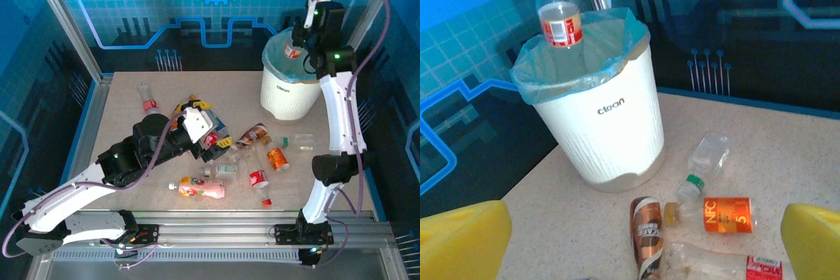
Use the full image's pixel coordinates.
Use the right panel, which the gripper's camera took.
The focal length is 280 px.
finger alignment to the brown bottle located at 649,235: 0.9 cm right and 32.1 cm down
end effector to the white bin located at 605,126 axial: 36.6 cm
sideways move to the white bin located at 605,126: 7.0 cm left
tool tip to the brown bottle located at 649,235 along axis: 26.1 cm
